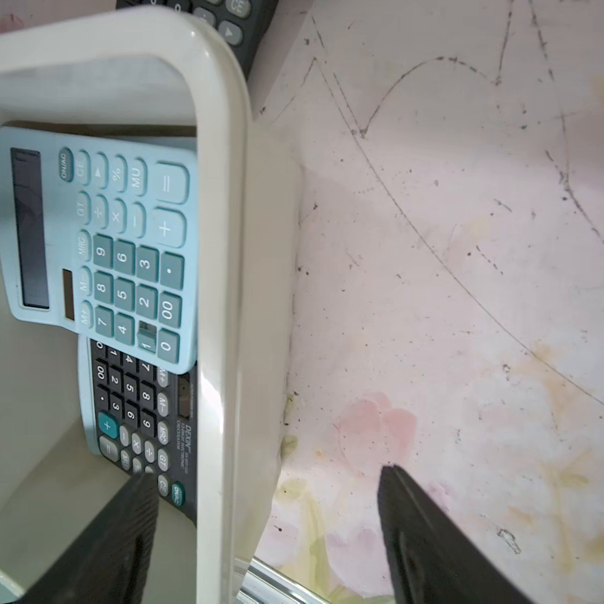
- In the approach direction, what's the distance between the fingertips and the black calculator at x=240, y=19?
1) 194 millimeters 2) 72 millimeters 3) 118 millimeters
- 1
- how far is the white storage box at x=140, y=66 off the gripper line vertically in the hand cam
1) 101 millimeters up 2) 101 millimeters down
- 1
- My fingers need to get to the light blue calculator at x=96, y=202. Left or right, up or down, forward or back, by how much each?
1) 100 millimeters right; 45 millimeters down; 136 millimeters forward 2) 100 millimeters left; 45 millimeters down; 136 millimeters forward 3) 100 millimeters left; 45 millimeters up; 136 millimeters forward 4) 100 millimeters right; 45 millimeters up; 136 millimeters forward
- 3
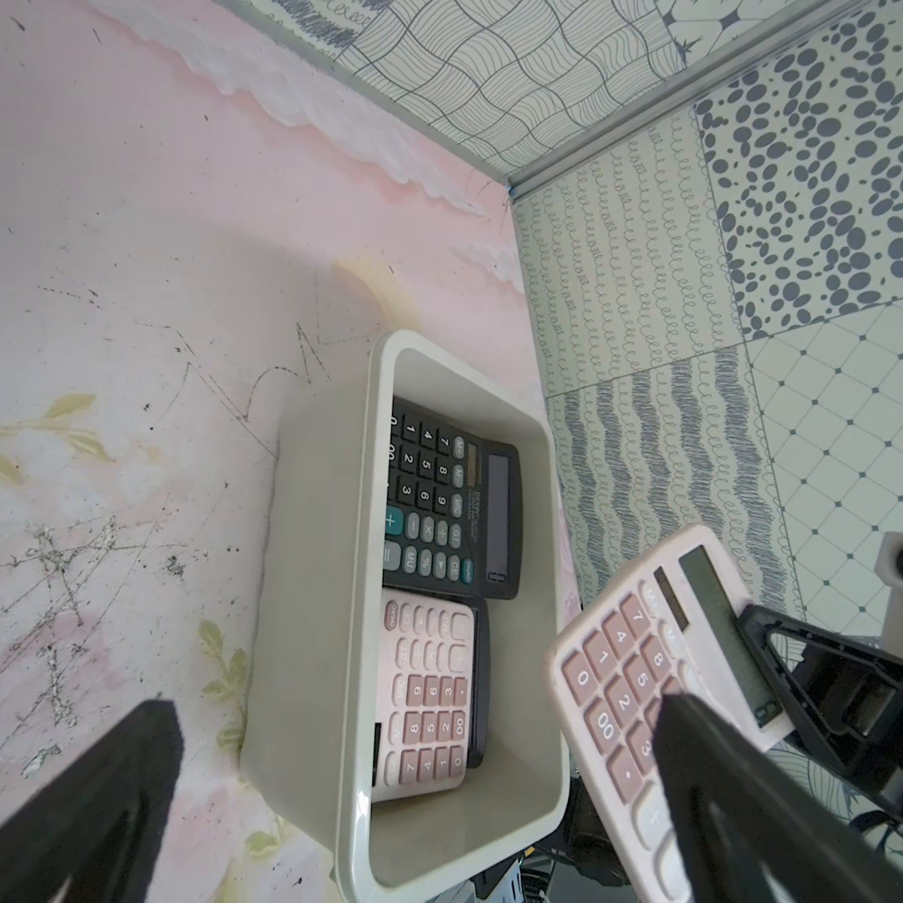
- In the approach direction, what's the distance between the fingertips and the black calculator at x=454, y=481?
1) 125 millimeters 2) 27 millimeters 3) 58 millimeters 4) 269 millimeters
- 4
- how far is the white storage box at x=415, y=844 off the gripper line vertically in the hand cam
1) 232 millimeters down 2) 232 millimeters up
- 1
